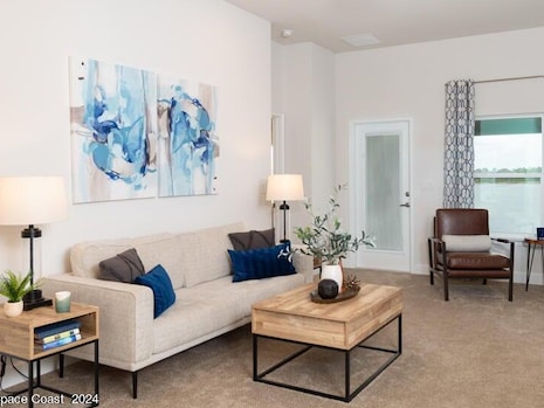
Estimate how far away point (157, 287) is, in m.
3.295
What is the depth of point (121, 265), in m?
3.316
